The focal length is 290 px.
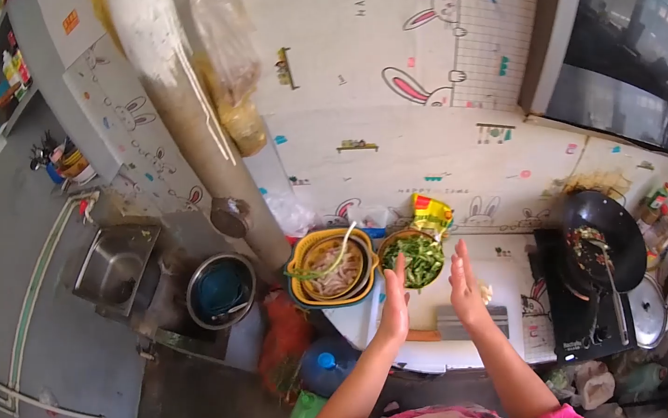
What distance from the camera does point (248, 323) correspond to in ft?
3.882

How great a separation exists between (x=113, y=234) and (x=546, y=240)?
1.864 m

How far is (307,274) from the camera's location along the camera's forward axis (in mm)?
815

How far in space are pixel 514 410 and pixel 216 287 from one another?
1.197 m

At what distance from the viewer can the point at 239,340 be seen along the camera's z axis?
1.118 m

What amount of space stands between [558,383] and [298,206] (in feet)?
4.597

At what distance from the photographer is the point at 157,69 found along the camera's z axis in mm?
343

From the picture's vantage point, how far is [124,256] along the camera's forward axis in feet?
3.691

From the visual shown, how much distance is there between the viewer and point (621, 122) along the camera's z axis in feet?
3.455

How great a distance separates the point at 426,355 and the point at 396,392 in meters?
0.690

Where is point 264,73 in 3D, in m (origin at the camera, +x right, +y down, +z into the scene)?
(-0.145, -0.276, 0.528)

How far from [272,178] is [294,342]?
0.801 meters

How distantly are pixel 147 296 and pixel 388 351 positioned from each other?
1.155m

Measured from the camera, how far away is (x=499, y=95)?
19.08 inches

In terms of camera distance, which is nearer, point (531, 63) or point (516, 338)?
point (531, 63)

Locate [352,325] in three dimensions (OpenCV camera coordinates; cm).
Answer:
(4.8, 31.9, 74.7)

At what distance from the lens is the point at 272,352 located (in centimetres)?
115.2

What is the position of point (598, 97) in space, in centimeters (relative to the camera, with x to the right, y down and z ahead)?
(161.3, -75.7, 112.2)

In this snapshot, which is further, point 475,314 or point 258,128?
point 258,128

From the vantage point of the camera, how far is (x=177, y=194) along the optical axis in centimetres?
92.0

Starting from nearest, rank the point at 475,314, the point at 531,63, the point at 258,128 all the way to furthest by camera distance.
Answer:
the point at 475,314
the point at 531,63
the point at 258,128

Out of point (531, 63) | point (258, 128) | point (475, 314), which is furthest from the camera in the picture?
point (258, 128)
